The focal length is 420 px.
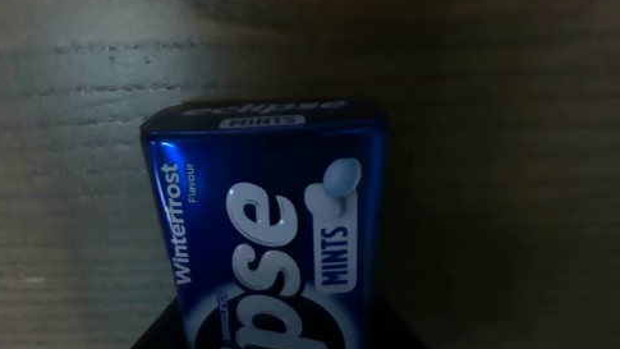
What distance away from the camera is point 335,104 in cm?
7.7

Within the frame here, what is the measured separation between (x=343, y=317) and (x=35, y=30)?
0.276 feet

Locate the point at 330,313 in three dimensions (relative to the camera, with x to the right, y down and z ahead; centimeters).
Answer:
(0.3, 2.4, 7.2)

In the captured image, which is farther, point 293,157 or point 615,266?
point 615,266

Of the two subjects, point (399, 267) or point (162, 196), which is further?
point (399, 267)

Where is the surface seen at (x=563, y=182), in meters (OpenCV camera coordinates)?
(0.056, 0.002, 0.095)

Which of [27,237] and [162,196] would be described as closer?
[162,196]

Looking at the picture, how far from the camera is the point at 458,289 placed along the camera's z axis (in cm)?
10.4

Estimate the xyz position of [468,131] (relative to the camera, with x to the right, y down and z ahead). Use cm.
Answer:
(3.4, -0.9, 9.1)

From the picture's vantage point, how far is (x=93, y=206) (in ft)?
0.317

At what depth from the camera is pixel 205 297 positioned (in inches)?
2.82

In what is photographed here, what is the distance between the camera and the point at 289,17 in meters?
0.082

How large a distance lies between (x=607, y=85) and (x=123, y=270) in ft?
0.386

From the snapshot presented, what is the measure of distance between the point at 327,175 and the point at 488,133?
0.044m

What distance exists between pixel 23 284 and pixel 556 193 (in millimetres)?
130

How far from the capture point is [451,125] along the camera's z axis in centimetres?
9.0

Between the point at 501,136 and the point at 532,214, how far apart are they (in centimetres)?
2.1

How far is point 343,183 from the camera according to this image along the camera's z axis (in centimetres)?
6.6

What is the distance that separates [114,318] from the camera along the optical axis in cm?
10.8

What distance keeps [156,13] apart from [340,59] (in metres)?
0.039

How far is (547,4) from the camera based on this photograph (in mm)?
82
